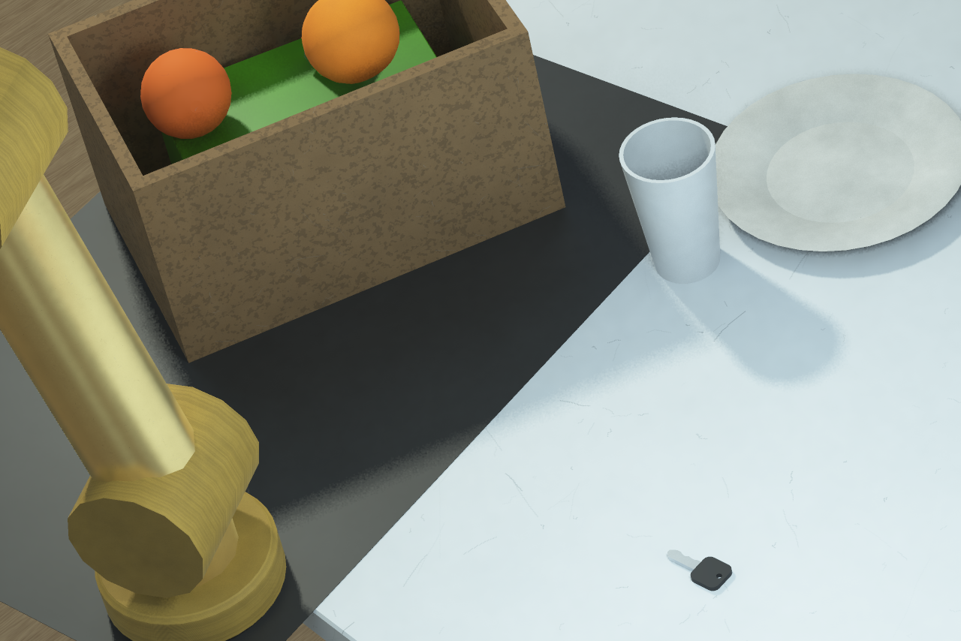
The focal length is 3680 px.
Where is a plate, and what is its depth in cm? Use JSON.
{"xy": [838, 162], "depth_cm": 268.1}
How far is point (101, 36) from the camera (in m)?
2.685
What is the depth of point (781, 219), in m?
2.641
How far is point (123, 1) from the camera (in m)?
4.082
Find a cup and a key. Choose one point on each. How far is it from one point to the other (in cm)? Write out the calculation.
Cup: at (675, 195), depth ≈ 255.4 cm
Key: at (703, 570), depth ≈ 242.4 cm
Offset across the image ≈ 25.2 cm
Depth offset = 255.4 - 242.4 = 13.0 cm
Distance = √(offset across the image² + depth offset²) = √(25.2² + 13.0²) = 28.4 cm
